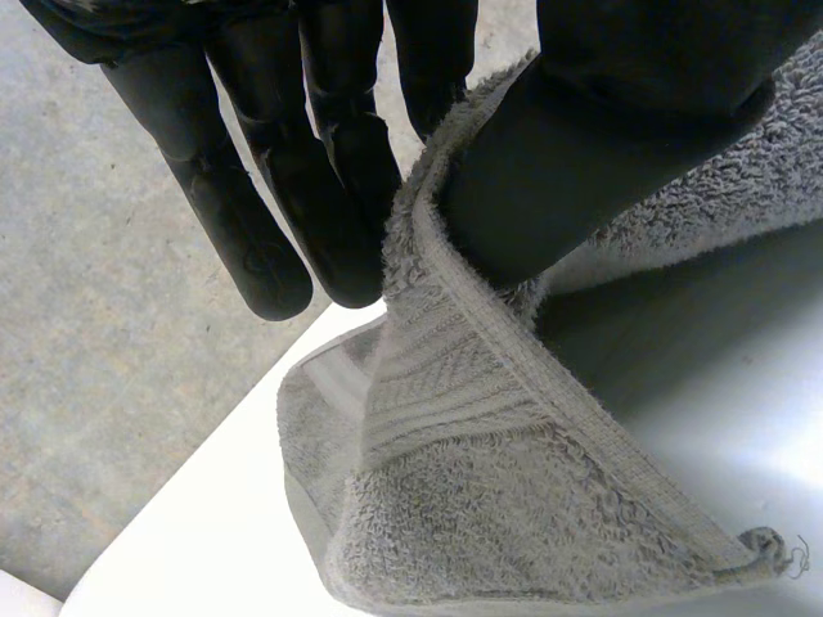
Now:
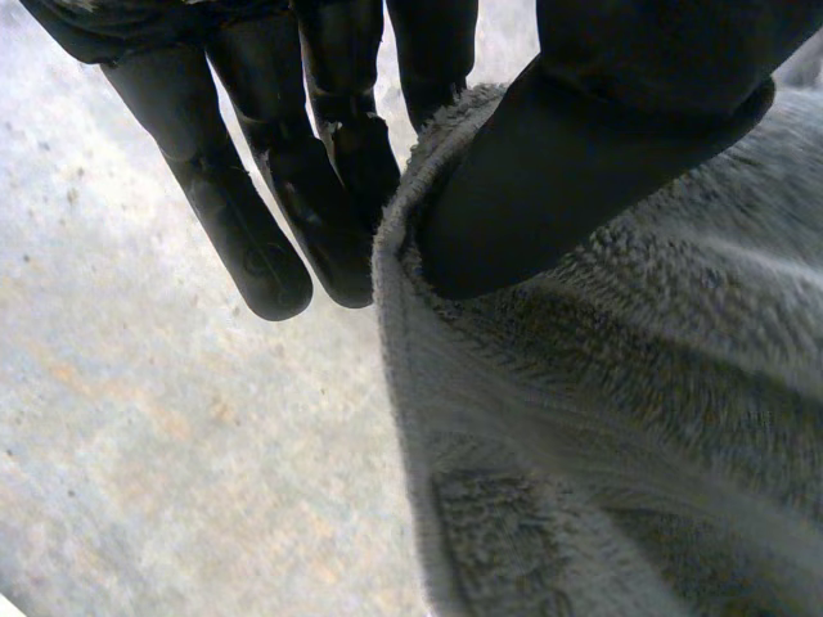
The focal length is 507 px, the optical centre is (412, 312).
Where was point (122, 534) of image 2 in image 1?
out of view
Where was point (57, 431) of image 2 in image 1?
out of view
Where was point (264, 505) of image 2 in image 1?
[36, 289]
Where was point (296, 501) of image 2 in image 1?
[79, 287]
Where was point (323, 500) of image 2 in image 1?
[113, 288]
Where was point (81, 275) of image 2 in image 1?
out of view
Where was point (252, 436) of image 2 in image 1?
[17, 208]
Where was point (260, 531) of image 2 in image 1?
[32, 316]
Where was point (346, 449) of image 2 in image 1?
[143, 234]
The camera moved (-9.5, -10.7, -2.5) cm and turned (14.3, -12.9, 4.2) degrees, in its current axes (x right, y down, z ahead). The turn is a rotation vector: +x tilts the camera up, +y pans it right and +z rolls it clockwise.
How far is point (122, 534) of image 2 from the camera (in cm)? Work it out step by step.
Match in image 1: out of view, so can't triangulate
Depth by eye ≈ 64.9 cm
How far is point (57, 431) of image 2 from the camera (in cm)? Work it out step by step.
Match in image 1: out of view, so can't triangulate
Depth by eye ≈ 65.9 cm
